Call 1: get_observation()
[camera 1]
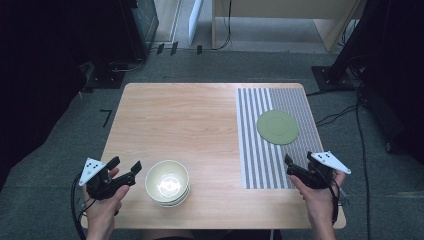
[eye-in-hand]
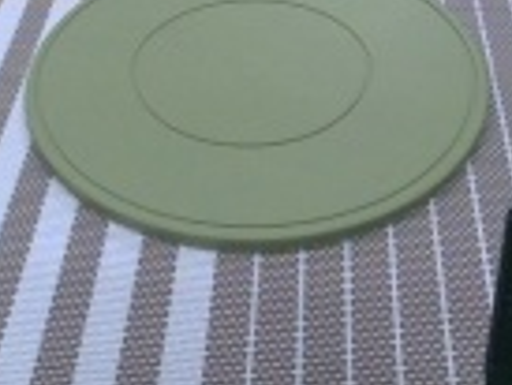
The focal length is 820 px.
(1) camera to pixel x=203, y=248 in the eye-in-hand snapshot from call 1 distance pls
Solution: About 24.2 cm.
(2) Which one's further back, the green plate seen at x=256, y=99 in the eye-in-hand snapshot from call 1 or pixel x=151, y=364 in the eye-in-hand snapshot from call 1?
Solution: the green plate seen at x=256, y=99 in the eye-in-hand snapshot from call 1
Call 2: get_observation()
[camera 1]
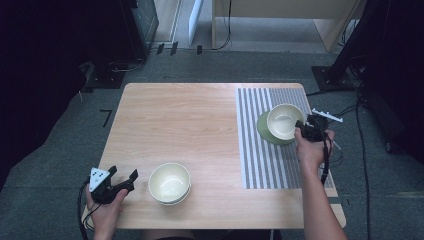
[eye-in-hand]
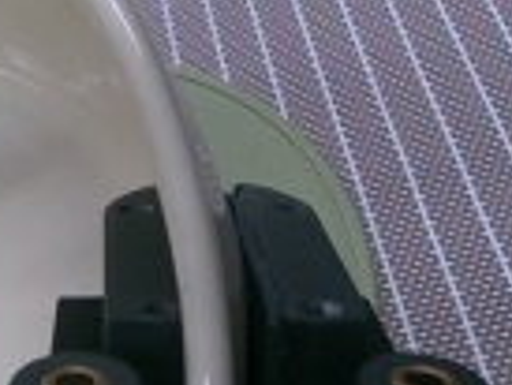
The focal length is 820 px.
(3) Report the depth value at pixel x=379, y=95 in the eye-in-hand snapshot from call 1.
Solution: Roughly 28.3 cm from the viewpoint.
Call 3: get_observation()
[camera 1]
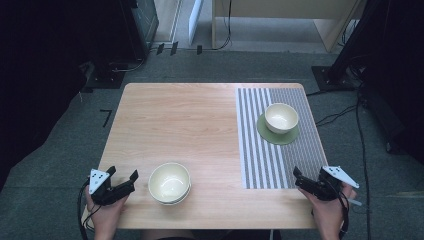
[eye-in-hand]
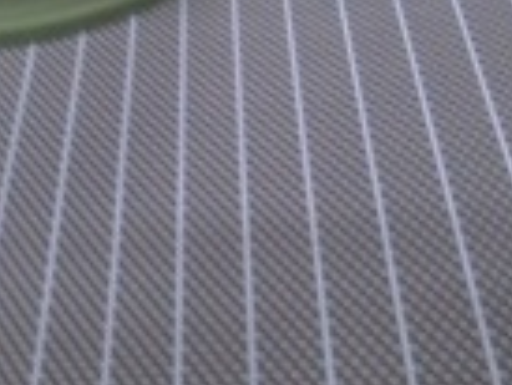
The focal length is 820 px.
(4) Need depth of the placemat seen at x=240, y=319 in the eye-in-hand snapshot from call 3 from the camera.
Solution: Somewhere near 14.6 cm.
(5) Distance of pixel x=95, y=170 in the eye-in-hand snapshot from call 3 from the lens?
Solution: The camera is 17.2 cm from pixel x=95, y=170 in the eye-in-hand snapshot from call 3.
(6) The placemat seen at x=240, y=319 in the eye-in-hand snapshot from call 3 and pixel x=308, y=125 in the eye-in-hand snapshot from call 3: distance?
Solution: About 4.9 cm.
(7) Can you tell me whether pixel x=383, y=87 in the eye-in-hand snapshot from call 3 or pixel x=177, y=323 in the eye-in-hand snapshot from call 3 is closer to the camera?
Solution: The nearer one is pixel x=177, y=323 in the eye-in-hand snapshot from call 3.
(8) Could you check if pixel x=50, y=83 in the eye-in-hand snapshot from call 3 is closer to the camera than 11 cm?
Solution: no
